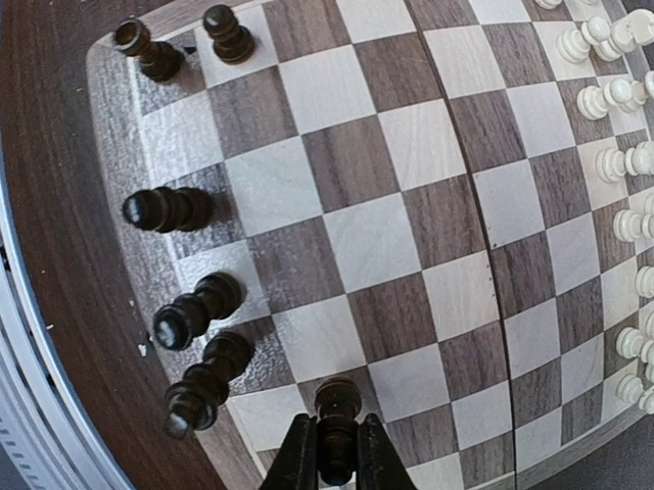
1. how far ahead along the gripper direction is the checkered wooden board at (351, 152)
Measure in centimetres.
6 cm
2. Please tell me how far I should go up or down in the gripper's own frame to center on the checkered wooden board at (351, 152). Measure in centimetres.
up: 7 cm
